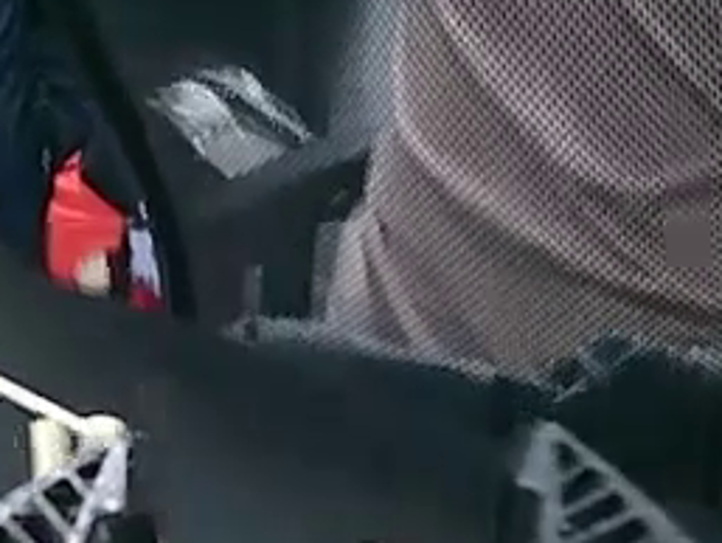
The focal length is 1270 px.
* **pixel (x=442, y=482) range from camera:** 480 millimetres
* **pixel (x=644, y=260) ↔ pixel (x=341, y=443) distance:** 159 millimetres
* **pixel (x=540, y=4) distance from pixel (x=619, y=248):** 113 millimetres
